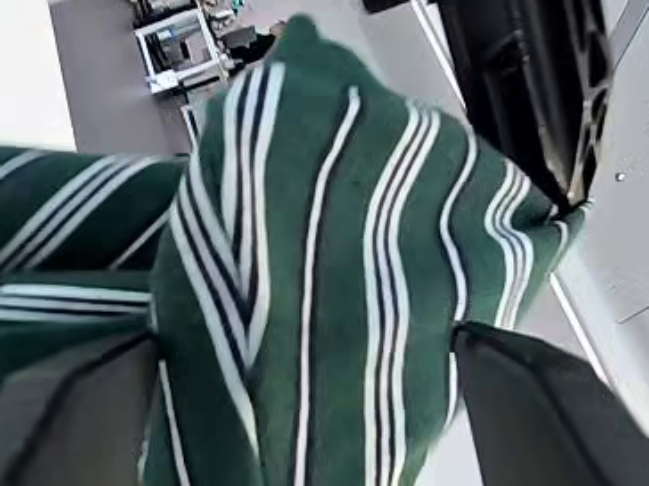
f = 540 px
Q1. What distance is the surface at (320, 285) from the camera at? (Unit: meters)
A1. 0.107

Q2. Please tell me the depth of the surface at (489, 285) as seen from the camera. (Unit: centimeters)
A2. 13.1

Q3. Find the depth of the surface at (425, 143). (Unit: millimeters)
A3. 123

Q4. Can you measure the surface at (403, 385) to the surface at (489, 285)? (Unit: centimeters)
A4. 3.4

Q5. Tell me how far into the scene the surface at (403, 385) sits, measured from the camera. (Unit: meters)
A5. 0.116

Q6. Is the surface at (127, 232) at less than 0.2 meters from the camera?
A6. yep

